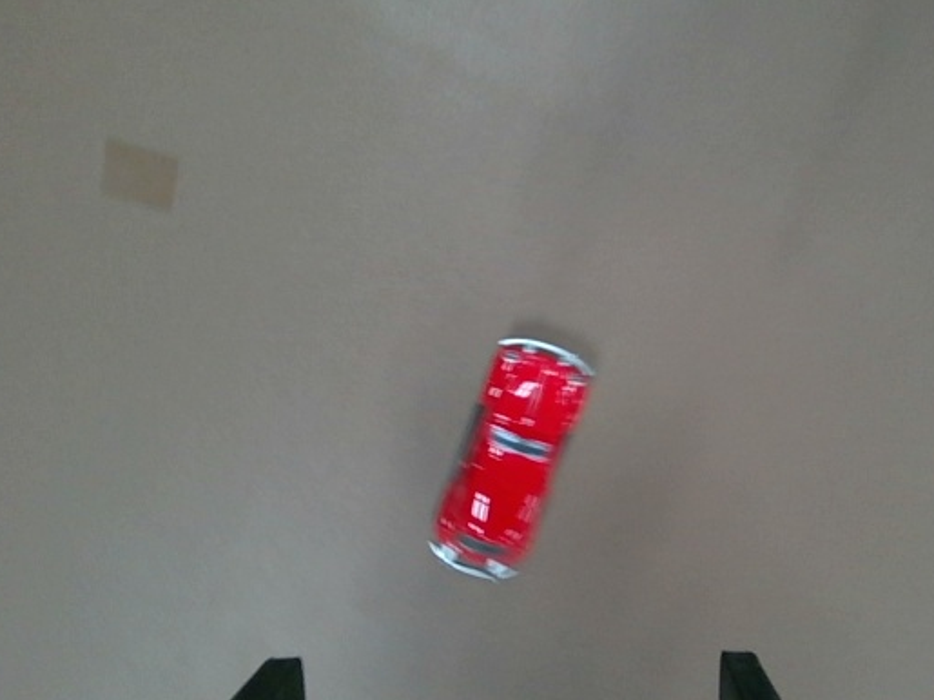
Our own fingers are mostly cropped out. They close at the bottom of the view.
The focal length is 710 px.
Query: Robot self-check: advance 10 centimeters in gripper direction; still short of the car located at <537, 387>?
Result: Yes.
